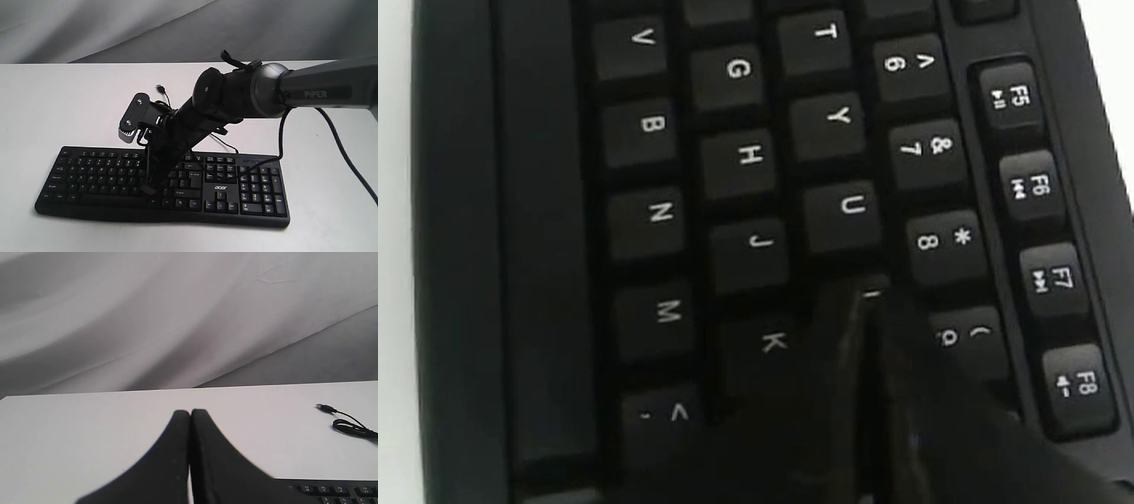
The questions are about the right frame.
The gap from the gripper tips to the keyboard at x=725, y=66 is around 7.3 centimetres.
